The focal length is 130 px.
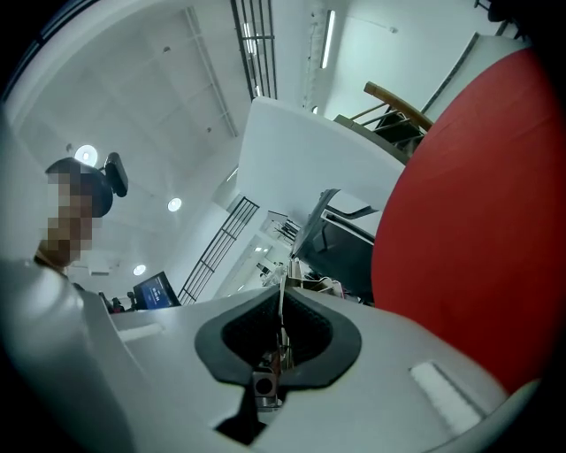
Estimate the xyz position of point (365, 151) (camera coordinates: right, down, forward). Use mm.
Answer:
(611, -533, 838)

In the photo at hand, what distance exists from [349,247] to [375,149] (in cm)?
75.2

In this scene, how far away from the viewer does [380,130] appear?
1.711 m

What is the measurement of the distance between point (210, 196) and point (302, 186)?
480.7cm

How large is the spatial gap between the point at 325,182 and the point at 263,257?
533.3cm

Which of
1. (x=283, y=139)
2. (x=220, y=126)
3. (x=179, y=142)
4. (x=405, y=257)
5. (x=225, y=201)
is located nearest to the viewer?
(x=405, y=257)

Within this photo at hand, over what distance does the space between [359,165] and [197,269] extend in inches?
232.63

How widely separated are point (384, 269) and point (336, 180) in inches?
41.94

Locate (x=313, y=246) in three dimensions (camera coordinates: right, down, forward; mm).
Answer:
(207, 160, 909)

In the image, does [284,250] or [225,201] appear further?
[225,201]

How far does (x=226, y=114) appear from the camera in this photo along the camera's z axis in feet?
14.127

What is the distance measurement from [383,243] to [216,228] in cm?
558.5

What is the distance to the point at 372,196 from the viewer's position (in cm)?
107.3

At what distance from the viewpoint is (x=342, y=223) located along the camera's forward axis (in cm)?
91.3

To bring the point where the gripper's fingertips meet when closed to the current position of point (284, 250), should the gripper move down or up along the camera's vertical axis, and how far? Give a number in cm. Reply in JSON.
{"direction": "down", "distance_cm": 99.8}

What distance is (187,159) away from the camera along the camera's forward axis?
421.2 centimetres

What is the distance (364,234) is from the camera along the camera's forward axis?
0.877 meters

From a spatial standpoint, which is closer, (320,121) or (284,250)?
(320,121)

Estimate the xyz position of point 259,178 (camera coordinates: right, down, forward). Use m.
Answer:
(-0.458, -0.859, 2.461)

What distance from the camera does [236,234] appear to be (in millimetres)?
5106

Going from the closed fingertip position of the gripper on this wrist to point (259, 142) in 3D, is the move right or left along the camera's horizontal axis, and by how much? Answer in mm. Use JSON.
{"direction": "left", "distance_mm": 291}

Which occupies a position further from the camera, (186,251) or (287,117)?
(186,251)

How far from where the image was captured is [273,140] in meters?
1.334

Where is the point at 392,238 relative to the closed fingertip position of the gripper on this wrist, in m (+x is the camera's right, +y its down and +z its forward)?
(0.443, 0.008, 0.345)

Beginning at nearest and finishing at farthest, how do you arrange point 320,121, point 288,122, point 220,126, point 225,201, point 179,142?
point 320,121
point 288,122
point 179,142
point 220,126
point 225,201

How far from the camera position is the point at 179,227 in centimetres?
500.0

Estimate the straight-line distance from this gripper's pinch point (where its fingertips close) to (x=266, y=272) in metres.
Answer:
2.077
